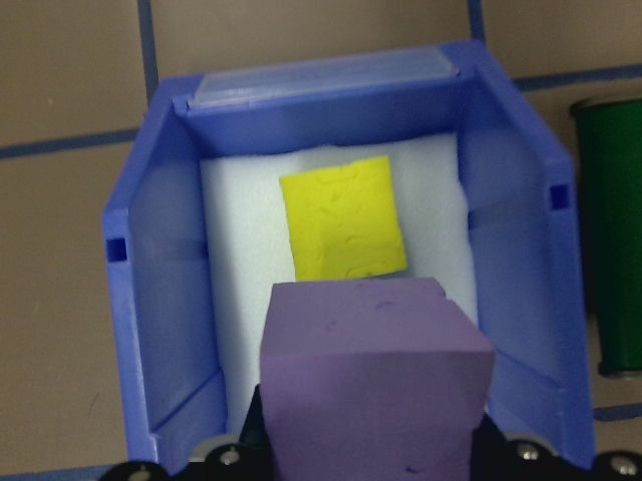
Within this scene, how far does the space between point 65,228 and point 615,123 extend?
0.368 m

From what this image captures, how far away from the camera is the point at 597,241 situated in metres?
0.269

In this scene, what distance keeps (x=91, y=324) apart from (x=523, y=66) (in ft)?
1.196

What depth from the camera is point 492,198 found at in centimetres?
25.8

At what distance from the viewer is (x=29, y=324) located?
34.3cm

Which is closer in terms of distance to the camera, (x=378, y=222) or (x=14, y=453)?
(x=378, y=222)

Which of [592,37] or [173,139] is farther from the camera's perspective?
[592,37]

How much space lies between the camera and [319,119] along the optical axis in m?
0.284

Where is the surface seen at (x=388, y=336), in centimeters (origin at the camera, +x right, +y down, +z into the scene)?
(1.6, 2.4, 11.8)

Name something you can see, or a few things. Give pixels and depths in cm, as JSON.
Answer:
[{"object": "yellow block", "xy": [343, 230], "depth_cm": 24.3}, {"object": "purple block", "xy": [376, 381], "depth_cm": 11.3}]

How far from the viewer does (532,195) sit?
0.686ft

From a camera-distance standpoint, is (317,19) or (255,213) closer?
(255,213)

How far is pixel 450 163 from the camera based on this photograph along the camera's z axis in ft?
0.986

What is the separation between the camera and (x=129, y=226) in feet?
0.671

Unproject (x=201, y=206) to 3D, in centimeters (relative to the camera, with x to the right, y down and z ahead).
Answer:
(-8.1, -2.2, 30.2)

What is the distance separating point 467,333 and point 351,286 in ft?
0.136

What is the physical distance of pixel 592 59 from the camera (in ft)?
1.084

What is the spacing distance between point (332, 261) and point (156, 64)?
0.699ft
